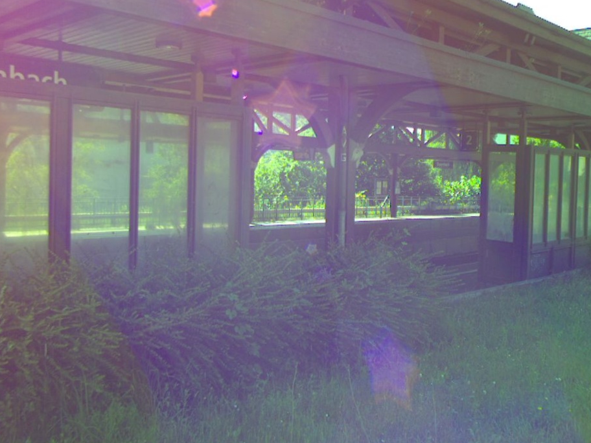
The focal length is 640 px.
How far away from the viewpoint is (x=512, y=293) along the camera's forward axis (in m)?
9.00

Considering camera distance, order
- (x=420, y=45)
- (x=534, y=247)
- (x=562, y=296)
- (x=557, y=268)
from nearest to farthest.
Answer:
(x=420, y=45) → (x=562, y=296) → (x=534, y=247) → (x=557, y=268)

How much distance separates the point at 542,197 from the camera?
1092 cm

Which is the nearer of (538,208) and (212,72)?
(212,72)

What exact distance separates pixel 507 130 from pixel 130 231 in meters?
12.4

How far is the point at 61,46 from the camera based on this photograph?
646cm

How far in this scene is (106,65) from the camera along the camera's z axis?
296 inches

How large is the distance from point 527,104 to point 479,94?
5.13ft

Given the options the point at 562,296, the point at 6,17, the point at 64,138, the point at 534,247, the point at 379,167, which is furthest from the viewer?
the point at 379,167

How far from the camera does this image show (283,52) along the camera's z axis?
21.1 ft

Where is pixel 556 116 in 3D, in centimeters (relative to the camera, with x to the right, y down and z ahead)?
(501, -194, 1234)

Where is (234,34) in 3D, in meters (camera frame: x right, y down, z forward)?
(-0.51, -1.52, 5.35)

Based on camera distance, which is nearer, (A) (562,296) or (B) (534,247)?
(A) (562,296)

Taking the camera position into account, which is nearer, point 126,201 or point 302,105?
point 126,201

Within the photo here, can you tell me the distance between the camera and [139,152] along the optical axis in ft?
17.4

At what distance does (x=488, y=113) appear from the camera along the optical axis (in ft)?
42.2

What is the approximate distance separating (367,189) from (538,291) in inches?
1220

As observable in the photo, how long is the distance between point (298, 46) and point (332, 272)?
2032mm

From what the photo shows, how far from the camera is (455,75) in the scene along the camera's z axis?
7.69 m

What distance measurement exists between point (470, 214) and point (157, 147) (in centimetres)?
3089

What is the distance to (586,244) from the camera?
1235 centimetres

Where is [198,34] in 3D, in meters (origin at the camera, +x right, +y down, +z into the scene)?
(-0.86, -1.61, 5.63)

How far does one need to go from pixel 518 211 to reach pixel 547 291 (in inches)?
91.8
